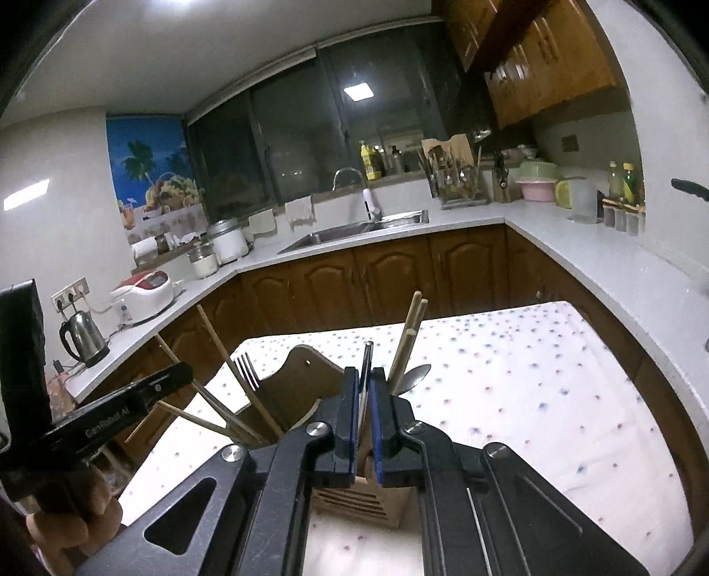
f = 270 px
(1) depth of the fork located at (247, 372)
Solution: 24 cm
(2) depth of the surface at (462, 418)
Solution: 31 cm
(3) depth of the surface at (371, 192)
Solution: 153 cm
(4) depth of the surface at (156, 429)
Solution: 79 cm
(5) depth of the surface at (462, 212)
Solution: 127 cm
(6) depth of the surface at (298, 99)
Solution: 157 cm
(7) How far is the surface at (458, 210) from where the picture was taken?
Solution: 135 cm
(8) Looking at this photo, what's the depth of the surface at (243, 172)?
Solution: 189 cm
